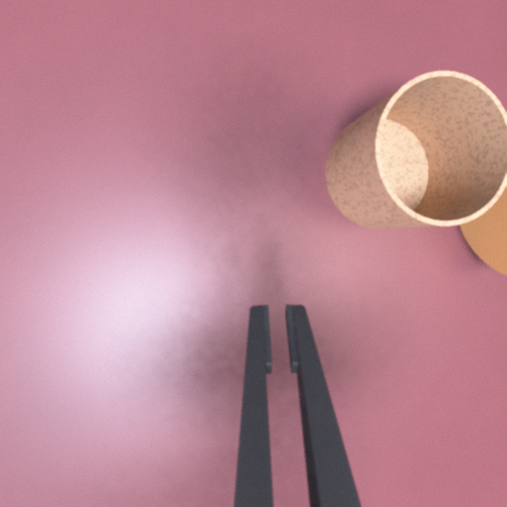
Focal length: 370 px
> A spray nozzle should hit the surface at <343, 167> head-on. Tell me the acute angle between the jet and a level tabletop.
0°.
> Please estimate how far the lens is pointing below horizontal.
80°.
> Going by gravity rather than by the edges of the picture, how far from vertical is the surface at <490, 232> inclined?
0°.
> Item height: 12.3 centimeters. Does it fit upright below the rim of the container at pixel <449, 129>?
Nope.
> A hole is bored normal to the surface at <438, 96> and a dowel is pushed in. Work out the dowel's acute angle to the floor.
0°.
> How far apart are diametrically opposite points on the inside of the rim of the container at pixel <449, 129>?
7.0 centimeters.
